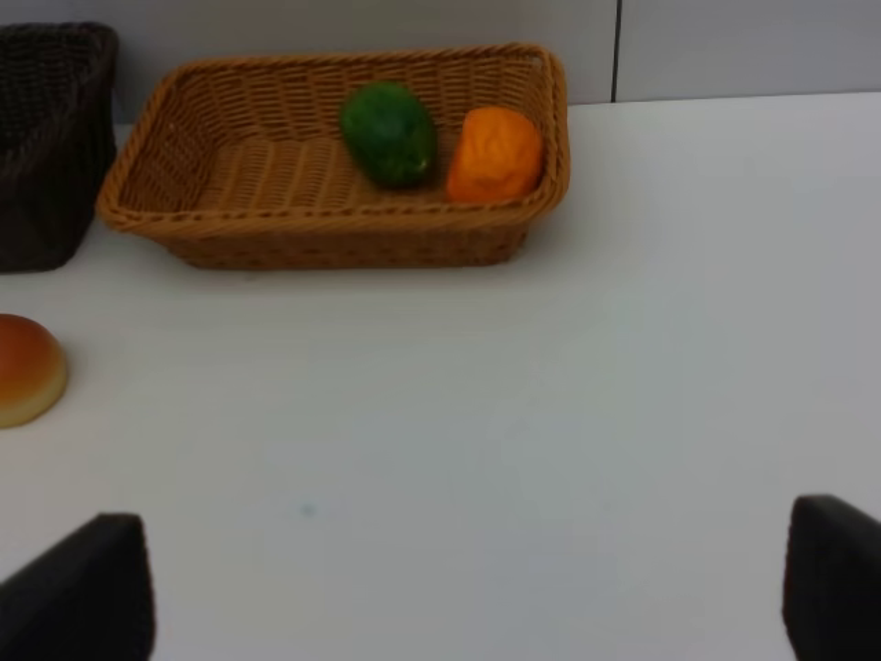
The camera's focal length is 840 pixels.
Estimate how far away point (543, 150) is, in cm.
57.8
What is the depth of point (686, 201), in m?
0.607
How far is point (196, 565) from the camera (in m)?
0.438
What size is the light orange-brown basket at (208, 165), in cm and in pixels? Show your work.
Real span ~ 30.3 cm
Edges: (107, 175), (569, 151)
Span in the image = sqrt((569 - 107)**2 + (175 - 151)**2) = 463 px
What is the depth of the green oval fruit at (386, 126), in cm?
60.2
